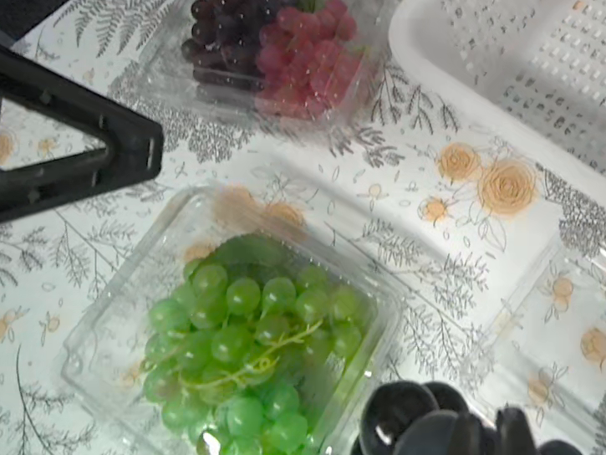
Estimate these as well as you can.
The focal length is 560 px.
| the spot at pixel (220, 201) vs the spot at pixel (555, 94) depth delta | 8.5 cm |
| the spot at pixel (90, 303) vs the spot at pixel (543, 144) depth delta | 21.1 cm |
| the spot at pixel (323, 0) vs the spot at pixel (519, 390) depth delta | 9.1 cm |
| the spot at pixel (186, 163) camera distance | 49.8 cm |
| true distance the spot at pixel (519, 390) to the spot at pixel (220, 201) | 25.8 cm |
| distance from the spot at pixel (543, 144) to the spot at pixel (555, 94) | 14.3 cm |
